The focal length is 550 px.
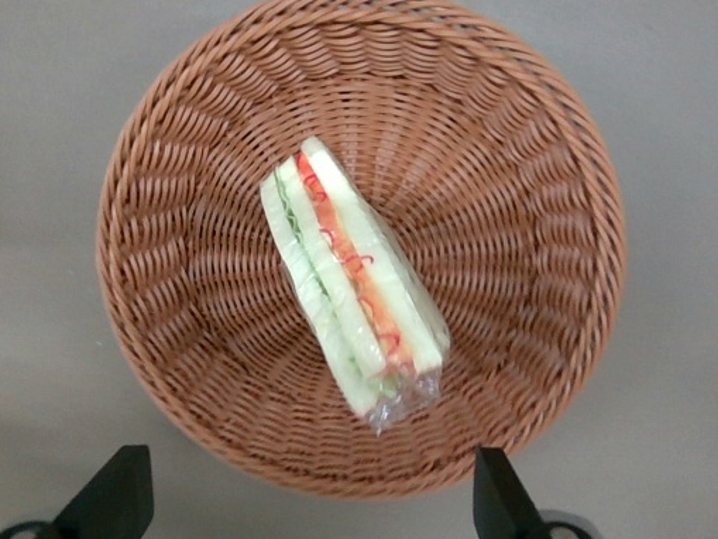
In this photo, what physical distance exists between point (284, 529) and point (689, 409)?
309 mm

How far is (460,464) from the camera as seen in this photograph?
33.2 cm

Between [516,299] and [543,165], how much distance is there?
8.7 cm

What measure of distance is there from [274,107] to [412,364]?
17.9 cm

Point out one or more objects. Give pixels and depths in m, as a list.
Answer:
- round reddish-brown basket (185, 147): 0.316 m
- sandwich (353, 287): 0.258 m

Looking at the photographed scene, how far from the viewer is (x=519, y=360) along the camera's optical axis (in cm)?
34.2

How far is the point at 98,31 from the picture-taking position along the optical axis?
329 mm

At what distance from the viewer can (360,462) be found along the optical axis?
1.155 ft

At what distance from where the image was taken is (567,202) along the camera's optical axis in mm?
302

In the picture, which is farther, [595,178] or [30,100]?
[30,100]

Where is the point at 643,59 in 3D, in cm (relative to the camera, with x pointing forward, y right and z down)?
(32.1, 16.7, -12.3)

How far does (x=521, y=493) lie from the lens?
12.1 cm

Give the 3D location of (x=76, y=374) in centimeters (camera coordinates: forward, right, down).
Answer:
(38.9, -20.3, 7.6)

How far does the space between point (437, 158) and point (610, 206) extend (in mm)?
99

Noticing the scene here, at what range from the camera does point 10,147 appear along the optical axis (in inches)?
13.72

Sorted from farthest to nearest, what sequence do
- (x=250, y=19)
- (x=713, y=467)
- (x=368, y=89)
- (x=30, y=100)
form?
(x=713, y=467), (x=30, y=100), (x=368, y=89), (x=250, y=19)

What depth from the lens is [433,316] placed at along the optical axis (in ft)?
0.895

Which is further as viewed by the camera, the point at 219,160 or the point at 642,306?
the point at 642,306
